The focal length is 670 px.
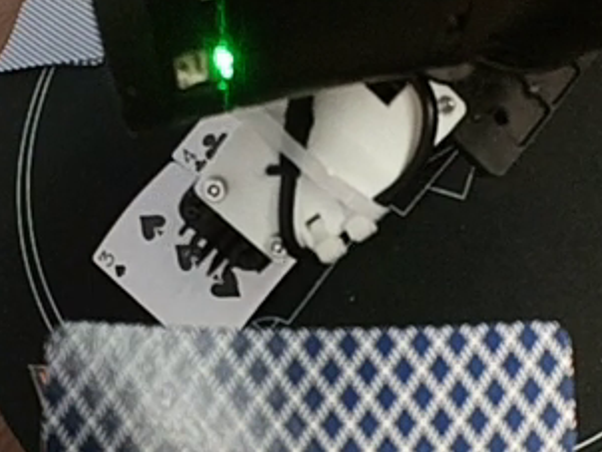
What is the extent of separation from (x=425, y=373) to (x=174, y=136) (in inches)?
10.70

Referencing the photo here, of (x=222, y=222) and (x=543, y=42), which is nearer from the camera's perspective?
(x=543, y=42)

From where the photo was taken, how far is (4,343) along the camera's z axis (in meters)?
0.30

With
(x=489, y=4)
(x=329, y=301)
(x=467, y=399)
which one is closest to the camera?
(x=467, y=399)

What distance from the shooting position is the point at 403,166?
18.6 cm

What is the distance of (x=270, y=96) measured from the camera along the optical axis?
101mm

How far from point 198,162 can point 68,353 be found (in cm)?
24.8

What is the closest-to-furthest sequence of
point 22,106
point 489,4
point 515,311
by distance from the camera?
point 489,4 < point 515,311 < point 22,106

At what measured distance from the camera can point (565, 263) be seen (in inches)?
9.88

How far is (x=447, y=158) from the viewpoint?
11.11 inches

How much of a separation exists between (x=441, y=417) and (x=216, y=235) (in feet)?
0.47

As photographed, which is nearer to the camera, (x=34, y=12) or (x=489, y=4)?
(x=489, y=4)

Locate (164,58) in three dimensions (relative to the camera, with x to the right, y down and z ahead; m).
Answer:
(-0.018, -0.022, 0.086)

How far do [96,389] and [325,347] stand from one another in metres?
0.03

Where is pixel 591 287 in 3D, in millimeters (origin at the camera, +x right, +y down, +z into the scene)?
(113, 23, 245)

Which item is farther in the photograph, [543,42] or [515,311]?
[515,311]

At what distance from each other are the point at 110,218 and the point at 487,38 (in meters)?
0.25

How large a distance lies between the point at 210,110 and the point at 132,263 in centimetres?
21.4

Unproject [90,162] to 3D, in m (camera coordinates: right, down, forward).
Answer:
(-0.108, -0.033, 0.332)

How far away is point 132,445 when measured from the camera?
6.7 cm

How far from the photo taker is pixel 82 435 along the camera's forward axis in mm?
68

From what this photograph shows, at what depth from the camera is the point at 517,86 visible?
0.665 feet

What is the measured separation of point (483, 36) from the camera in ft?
0.33
